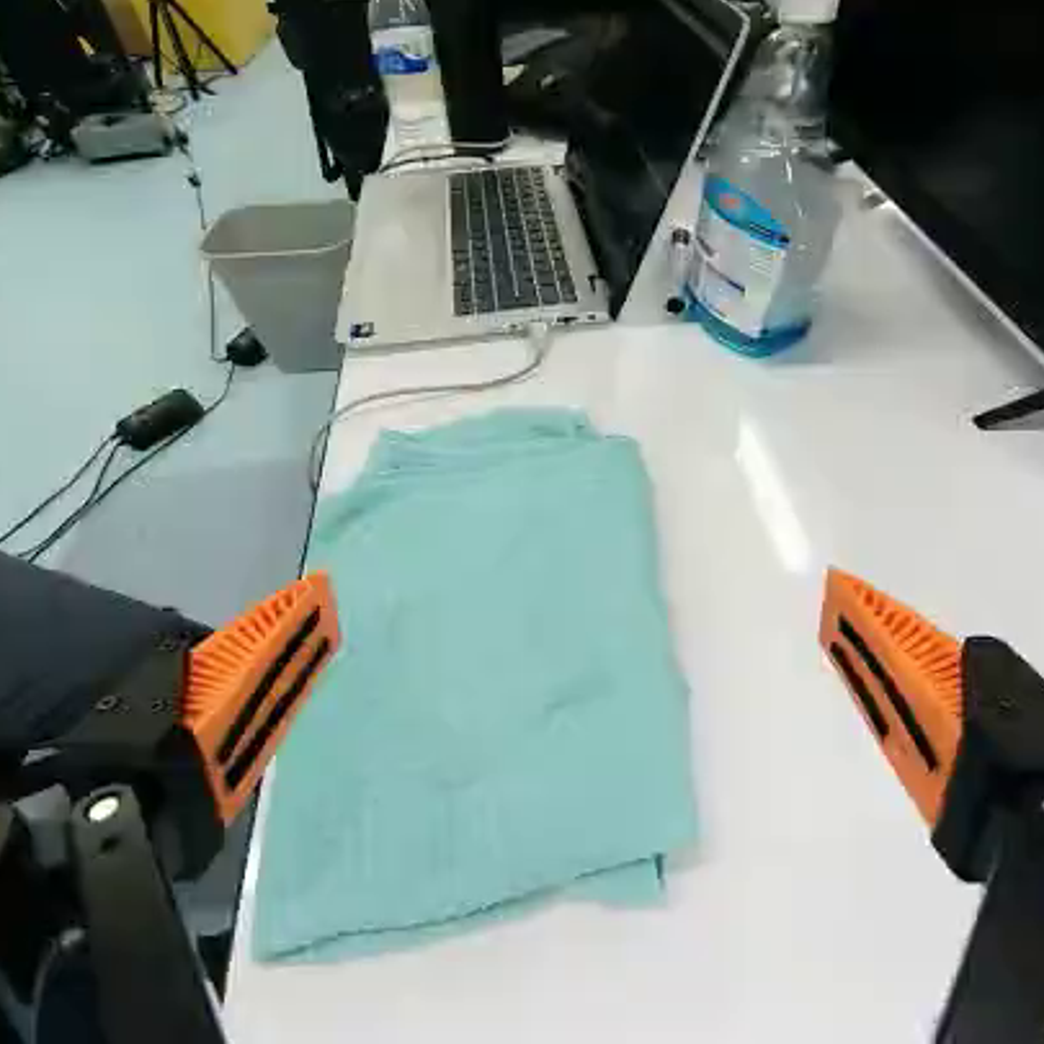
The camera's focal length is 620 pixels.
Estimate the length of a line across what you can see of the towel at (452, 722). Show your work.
True size ≈ 26.6 cm
Edges: (402, 432), (486, 914)
Size in the image = √((486 − 402)² + (914 − 432)²) = 489 px
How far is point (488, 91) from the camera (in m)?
0.70
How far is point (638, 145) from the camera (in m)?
0.50
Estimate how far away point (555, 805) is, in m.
0.26
